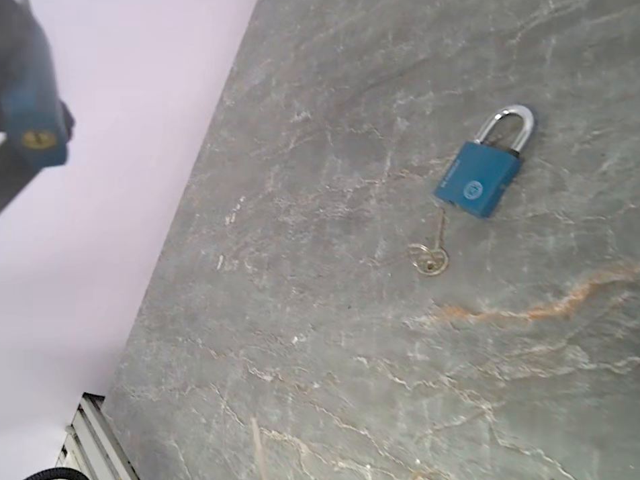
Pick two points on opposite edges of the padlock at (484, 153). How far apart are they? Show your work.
True span ≈ 3.4 cm
Edge pixels: (467, 143), (516, 173)
Span in pixels = √((516 − 467)² + (173 − 143)²) = 57 px
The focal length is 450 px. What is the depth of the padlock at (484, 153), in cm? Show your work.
Distance = focal length × true span / span in pixels = 450 × 3.4 / 57 = 26.8 cm
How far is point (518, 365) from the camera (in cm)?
22.7
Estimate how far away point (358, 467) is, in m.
0.28
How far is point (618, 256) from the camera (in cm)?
20.8
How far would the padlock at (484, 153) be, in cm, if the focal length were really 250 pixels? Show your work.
Distance = focal length × true span / span in pixels = 250 × 3.4 / 57 = 14.9 cm
